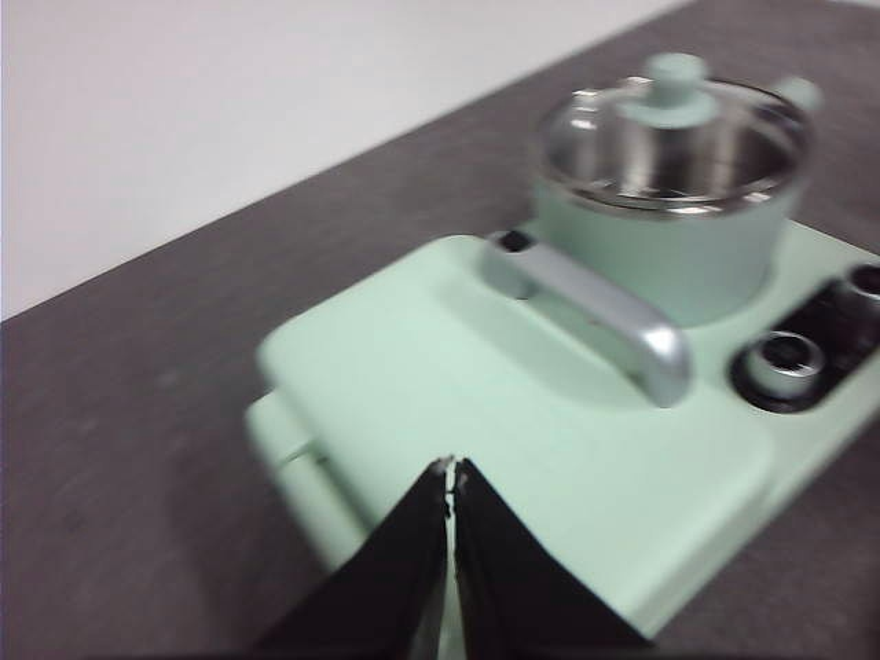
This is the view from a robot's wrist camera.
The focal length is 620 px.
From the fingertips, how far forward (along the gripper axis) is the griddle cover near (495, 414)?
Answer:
0.171 m.
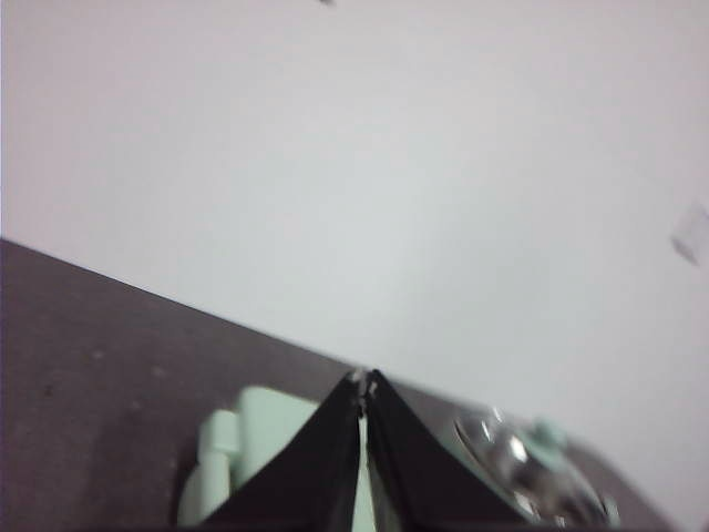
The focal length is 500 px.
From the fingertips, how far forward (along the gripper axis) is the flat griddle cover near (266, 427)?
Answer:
0.231 m.
